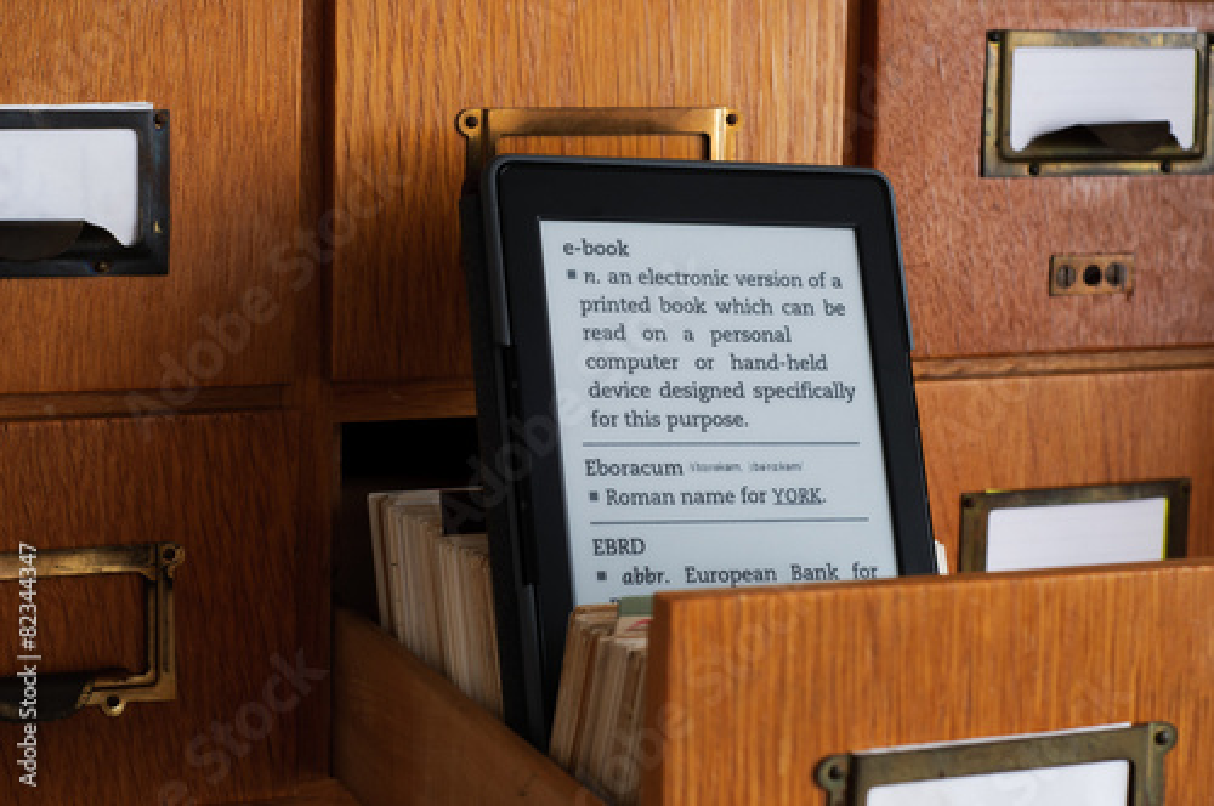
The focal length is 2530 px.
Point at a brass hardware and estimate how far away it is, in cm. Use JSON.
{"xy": [591, 125], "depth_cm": 75.2}
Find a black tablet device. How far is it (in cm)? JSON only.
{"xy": [685, 387], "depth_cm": 69.8}
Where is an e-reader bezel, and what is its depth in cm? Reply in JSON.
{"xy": [668, 205], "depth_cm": 71.2}
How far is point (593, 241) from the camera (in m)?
0.70
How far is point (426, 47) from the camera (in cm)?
73.2
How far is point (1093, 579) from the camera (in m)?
0.58
